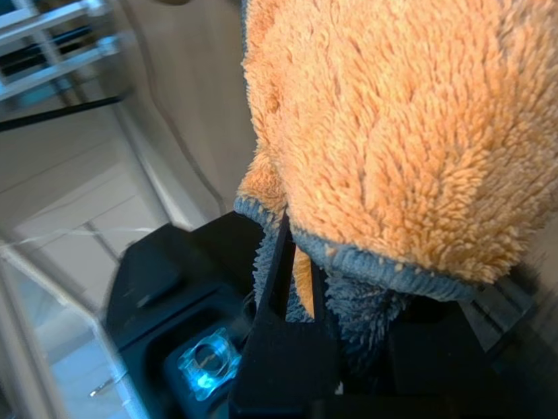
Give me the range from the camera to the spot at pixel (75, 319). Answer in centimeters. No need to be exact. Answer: 231 cm
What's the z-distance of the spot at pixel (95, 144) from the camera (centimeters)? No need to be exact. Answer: 197 cm
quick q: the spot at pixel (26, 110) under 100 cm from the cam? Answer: no
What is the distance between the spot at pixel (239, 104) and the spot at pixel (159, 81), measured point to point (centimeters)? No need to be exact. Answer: 45 cm
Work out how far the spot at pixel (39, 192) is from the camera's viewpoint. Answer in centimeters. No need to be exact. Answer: 194 cm
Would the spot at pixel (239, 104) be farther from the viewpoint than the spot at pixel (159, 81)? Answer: no
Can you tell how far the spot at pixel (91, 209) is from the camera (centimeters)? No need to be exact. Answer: 211 cm
